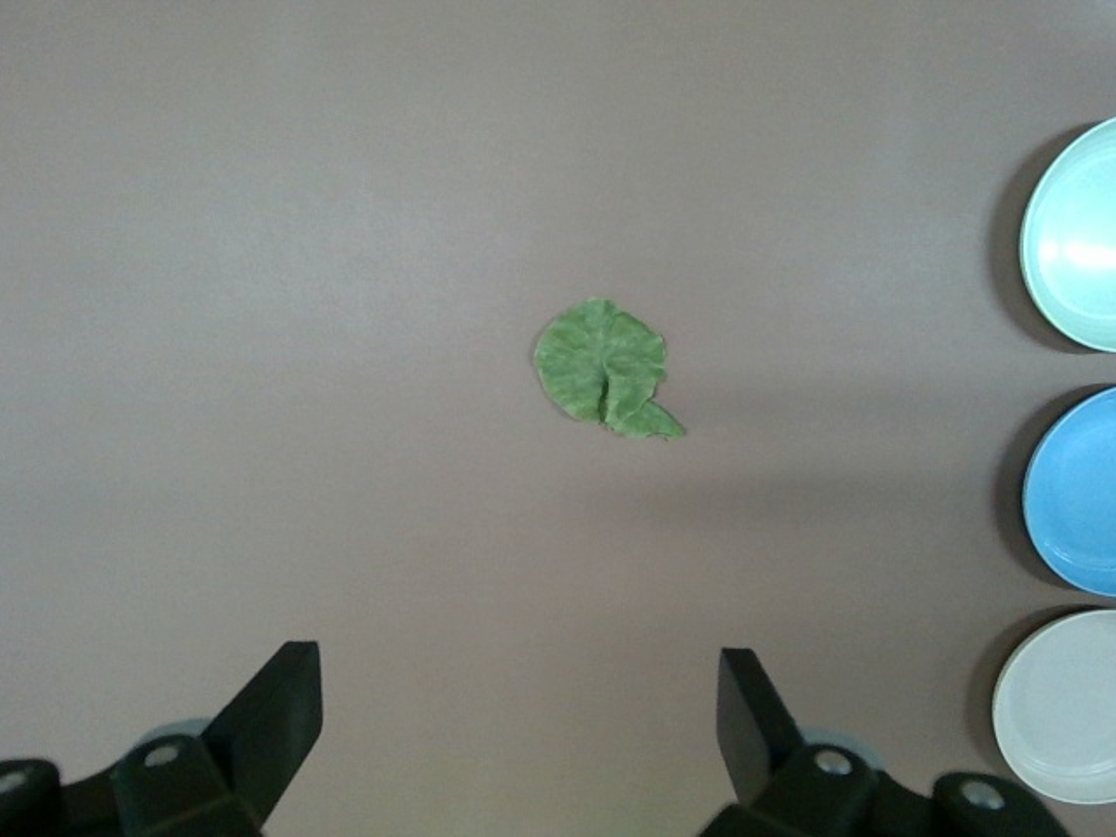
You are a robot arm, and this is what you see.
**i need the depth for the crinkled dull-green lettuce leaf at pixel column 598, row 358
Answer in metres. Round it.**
0.60

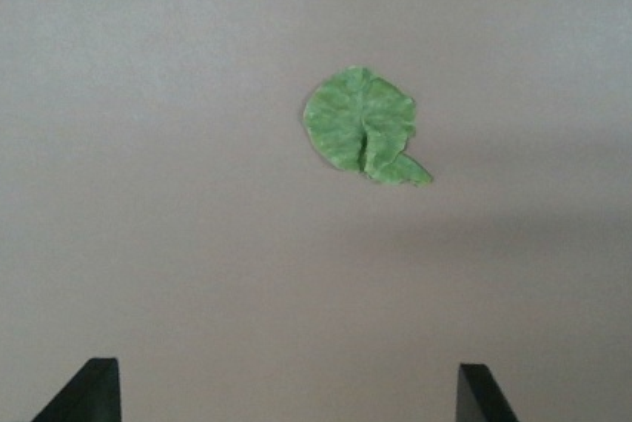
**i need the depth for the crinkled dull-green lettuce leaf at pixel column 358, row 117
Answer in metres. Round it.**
0.60

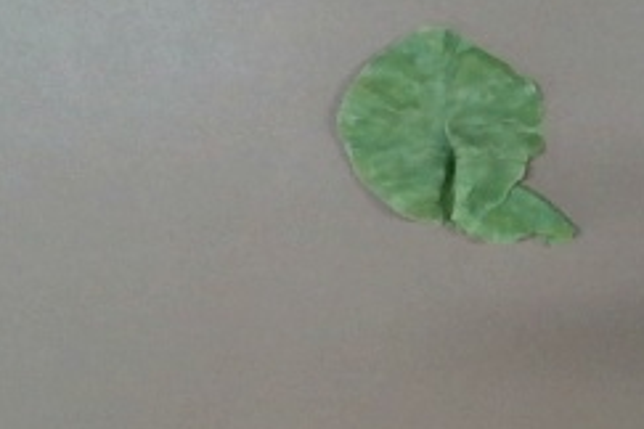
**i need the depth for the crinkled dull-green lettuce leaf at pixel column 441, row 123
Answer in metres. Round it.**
0.59

